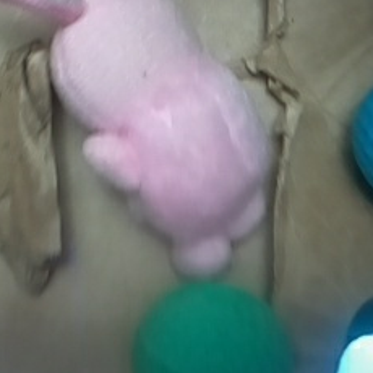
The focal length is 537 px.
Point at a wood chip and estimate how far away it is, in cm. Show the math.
Location: (23, 172)
Edge pixels: (16, 48), (29, 293)
Apparent span = sqrt((29 - 16)**2 + (293 - 48)**2) = 245 px
Real span ~ 6.7 cm
Distance from the camera = focal length * real span / apparent span = 537 * 6.7 / 245 = 14.7 cm
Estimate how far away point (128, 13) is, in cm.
11.9
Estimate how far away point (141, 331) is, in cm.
13.3
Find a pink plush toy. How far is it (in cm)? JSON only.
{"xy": [156, 122], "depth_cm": 11.9}
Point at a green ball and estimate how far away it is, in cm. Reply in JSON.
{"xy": [214, 361], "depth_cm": 12.0}
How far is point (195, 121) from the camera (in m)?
0.119
